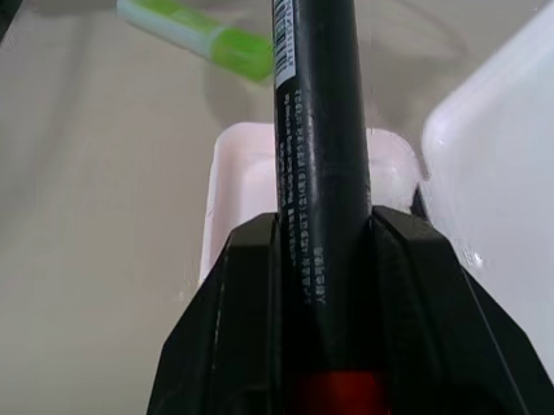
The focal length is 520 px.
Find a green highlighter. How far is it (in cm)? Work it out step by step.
Location: (240, 51)
Endpoints: (189, 48), (204, 14)
Span in pixels = √((204 − 189)² + (48 − 14)²) = 37 px
Actual span ≈ 2.2 cm
Distance from the camera = focal length × actual span ÷ span in pixels = 520 × 2.2 ÷ 37 = 30.9 cm
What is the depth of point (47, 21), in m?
0.32
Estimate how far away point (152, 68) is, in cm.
29.5
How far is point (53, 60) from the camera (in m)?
0.30
